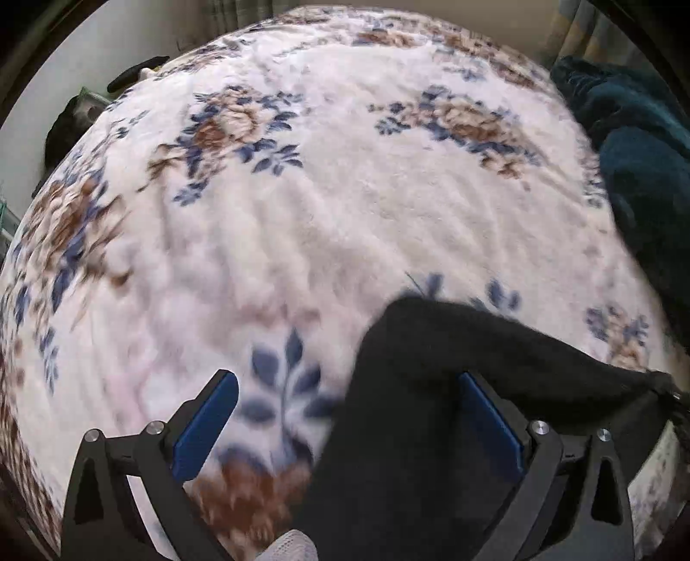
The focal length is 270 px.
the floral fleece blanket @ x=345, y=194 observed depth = 20.0 cm
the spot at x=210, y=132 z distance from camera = 22.5 cm
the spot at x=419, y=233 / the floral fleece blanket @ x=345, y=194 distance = 6.7 cm
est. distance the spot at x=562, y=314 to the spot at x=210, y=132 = 40.7 cm
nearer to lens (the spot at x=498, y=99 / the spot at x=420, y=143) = The spot at x=420, y=143
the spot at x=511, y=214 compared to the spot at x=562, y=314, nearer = The spot at x=562, y=314
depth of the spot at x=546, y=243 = 20.7 cm
